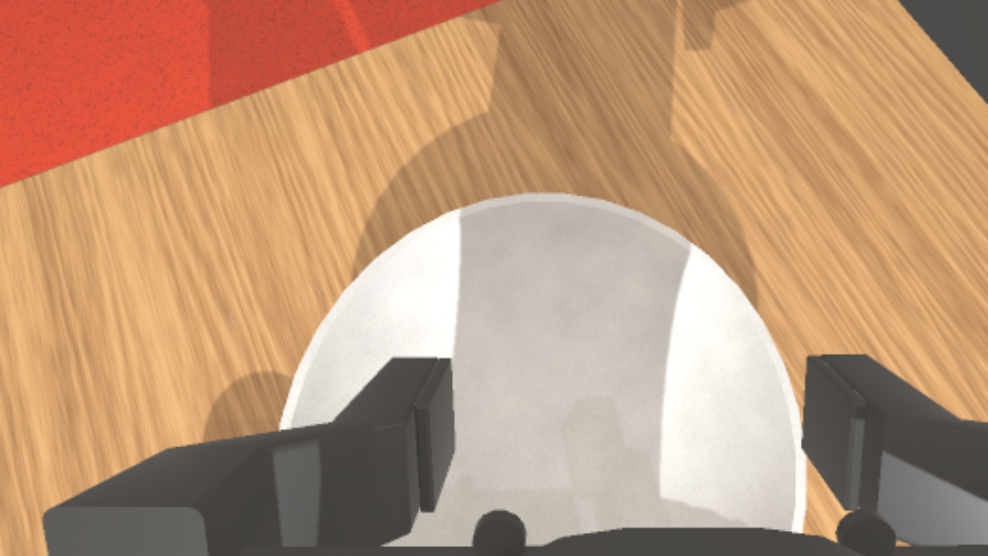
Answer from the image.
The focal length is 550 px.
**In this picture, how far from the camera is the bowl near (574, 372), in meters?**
0.19 m

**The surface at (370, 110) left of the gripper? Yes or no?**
yes

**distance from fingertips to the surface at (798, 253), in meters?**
0.14 m

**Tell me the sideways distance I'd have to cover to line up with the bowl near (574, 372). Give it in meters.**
0.01 m to the left

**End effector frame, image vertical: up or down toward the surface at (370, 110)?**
up

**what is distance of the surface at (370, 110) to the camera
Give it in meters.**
0.23 m

